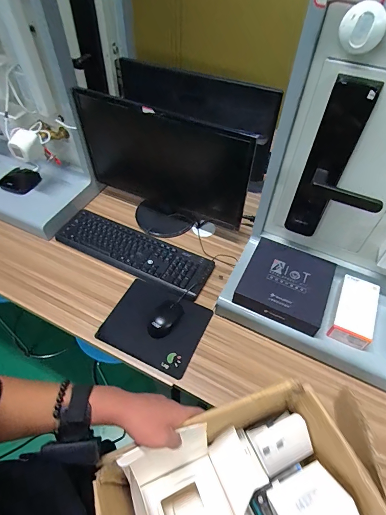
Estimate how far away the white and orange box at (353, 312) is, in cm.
73.5
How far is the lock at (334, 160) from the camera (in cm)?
64.7
